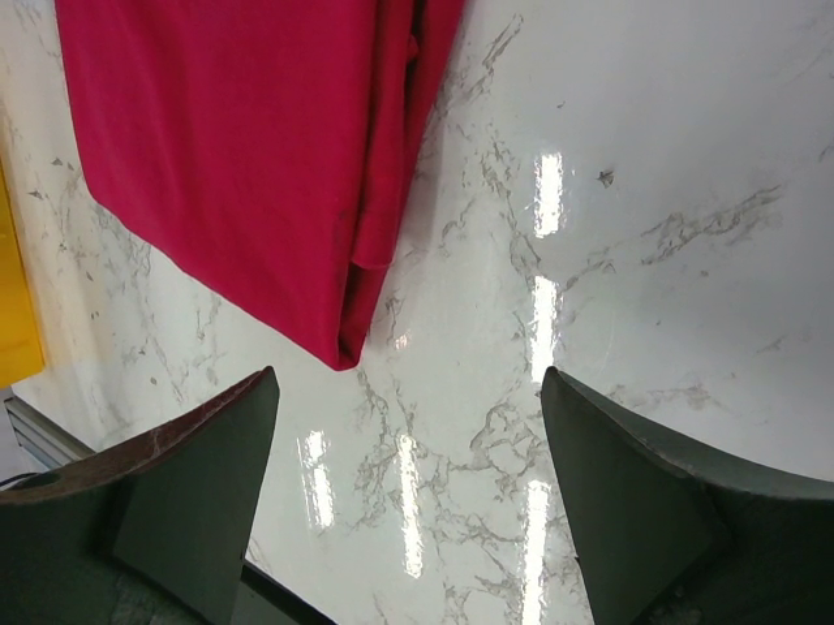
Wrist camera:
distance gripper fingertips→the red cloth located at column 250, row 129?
14.6 centimeters
